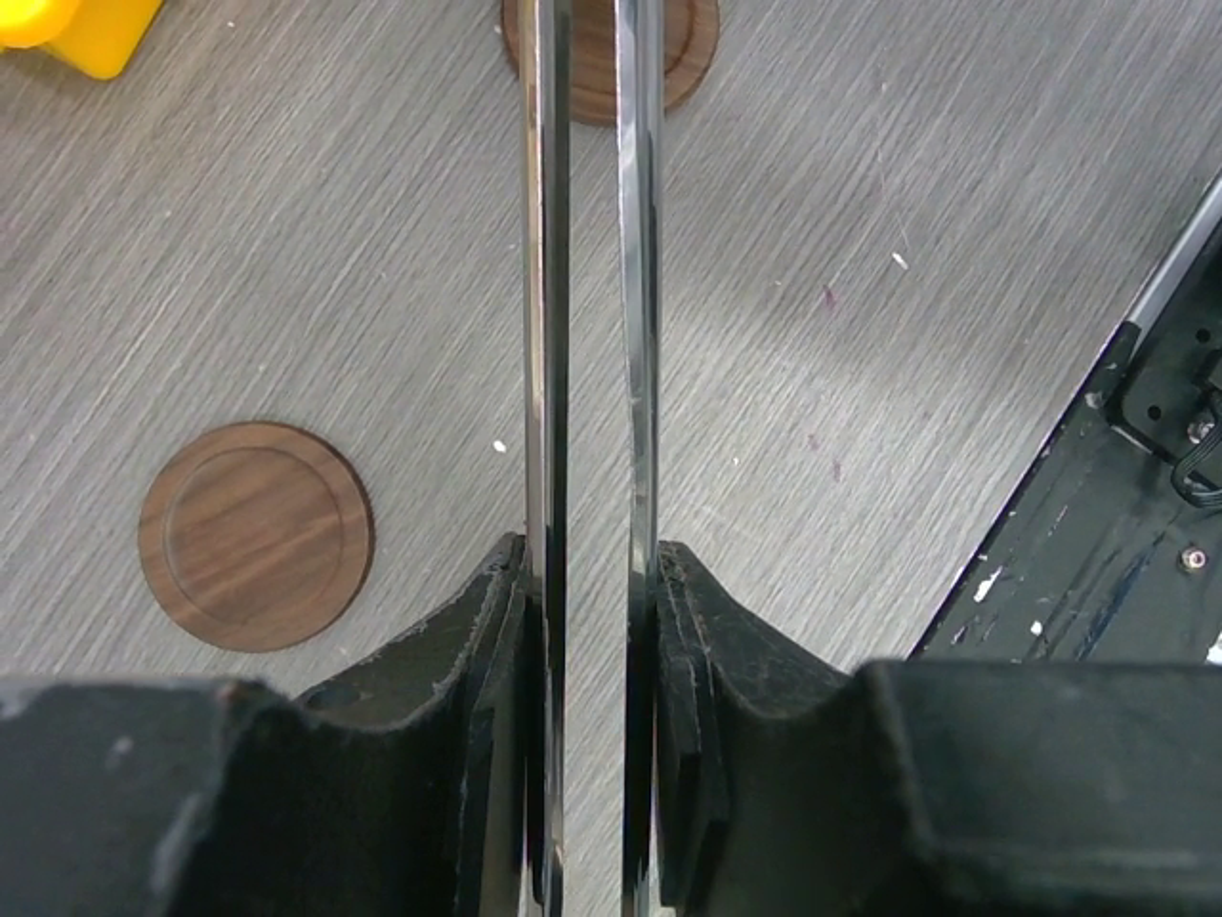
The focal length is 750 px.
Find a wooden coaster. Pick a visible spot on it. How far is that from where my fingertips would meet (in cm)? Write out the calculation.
Where the fingertips would meet: at (595, 554), depth ≈ 14.9 cm
Wooden coaster: at (256, 520), depth ≈ 29.1 cm
Forward = object depth − fingertip depth = 29.1 − 14.9 = 14.2 cm
Right of the fingertips ≈ -13.5 cm
Down from the fingertips ≈ 0.4 cm
Straight-line distance = √(forward² + right² + down²) = √(14.2² + (-13.5)² + 0.4²) = 19.6 cm
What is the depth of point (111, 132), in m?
0.297
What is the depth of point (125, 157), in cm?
29.7
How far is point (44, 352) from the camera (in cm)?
29.3
